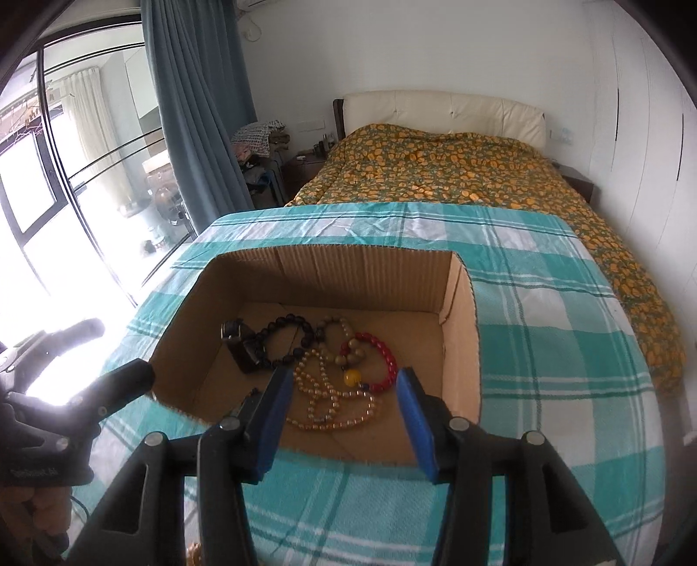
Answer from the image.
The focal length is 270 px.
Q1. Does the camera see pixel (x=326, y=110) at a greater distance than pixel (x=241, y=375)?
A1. yes

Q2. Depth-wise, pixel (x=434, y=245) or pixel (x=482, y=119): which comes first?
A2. Pixel (x=434, y=245) is closest.

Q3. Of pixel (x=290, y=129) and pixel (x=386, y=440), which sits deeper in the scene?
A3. The farther one is pixel (x=290, y=129).

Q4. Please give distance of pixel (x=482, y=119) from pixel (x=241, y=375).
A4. About 2198 millimeters.

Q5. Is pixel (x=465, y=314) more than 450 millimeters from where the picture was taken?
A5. no

